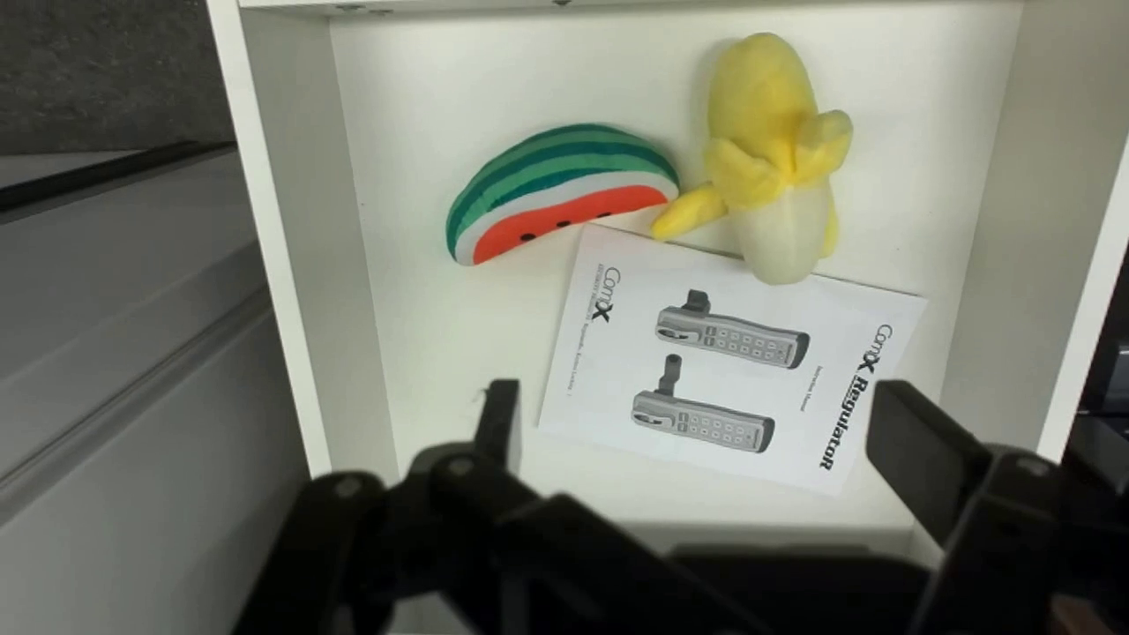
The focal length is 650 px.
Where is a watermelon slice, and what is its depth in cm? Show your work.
Pixel: (565, 189)
Edges: (446, 219), (659, 149)
Apparent size = √((659 − 446)² + (219 − 149)²) = 224 px
Actual size ≈ 12.1 cm
Distance from the camera = focal length × actual size / apparent size = 650 × 12.1 / 224 = 35.1 cm
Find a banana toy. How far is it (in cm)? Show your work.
Pixel: (766, 159)
Edges: (739, 248), (806, 72)
Apparent size = √((806 − 739)² + (248 − 72)²) = 188 px
Actual size ≈ 9.2 cm
Distance from the camera = focal length × actual size / apparent size = 650 × 9.2 / 188 = 31.8 cm
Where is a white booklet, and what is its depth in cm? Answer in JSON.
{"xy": [732, 362], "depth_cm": 41.8}
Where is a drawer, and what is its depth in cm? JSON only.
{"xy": [459, 352], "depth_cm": 43.2}
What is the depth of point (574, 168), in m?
0.329
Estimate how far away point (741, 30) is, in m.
0.341
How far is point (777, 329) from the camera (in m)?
0.407
